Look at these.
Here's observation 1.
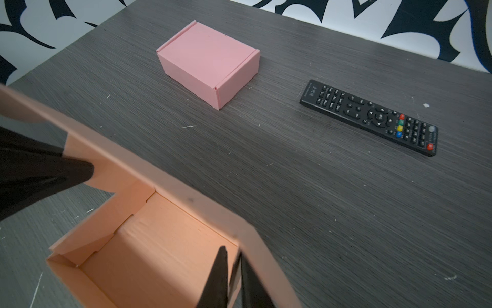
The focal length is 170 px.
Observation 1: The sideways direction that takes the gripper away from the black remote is left.
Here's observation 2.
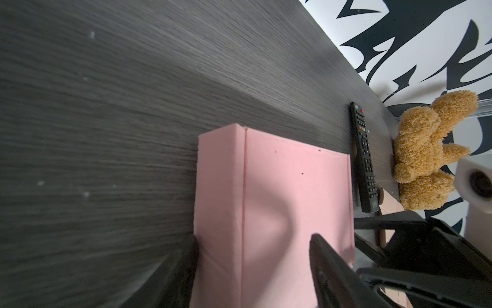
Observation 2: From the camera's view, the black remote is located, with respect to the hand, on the right.
